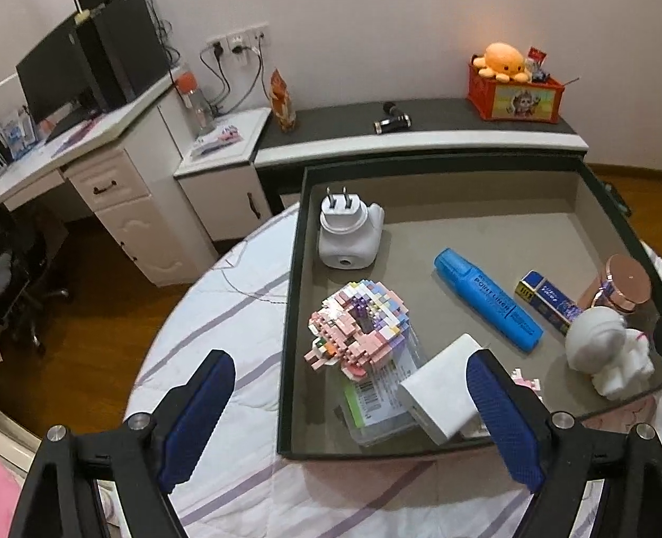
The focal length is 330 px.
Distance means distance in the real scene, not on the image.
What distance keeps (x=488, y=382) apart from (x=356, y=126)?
3.509 ft

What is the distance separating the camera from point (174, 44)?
0.940m

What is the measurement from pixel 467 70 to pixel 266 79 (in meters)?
0.780

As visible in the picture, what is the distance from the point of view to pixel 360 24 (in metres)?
0.914

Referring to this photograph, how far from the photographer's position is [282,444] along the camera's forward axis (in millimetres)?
148

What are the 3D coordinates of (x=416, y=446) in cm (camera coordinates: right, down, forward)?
(5.2, 11.1, 17.7)

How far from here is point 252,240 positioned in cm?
32.1

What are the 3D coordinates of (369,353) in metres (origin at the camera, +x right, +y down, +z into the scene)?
(0.020, 0.044, 0.167)

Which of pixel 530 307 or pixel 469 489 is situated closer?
pixel 469 489

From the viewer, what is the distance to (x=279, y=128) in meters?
1.119

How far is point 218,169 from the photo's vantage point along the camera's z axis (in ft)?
3.250

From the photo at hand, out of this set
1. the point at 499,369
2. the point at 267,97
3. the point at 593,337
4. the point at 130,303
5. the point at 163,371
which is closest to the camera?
the point at 499,369

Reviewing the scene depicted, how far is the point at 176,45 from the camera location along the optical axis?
94.7 centimetres

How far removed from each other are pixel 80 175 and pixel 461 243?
1.095 m

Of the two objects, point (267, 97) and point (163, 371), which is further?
point (267, 97)

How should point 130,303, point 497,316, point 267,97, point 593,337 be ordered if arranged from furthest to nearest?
1. point 130,303
2. point 267,97
3. point 497,316
4. point 593,337

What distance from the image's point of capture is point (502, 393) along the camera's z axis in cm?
8.1

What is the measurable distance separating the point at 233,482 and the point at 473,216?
300 mm

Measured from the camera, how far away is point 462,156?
263mm

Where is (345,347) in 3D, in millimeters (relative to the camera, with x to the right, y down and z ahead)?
(7, 42, 172)

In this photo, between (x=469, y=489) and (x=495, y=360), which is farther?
(x=469, y=489)

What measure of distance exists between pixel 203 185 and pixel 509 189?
3.301ft

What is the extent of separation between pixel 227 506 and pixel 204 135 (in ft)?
4.083
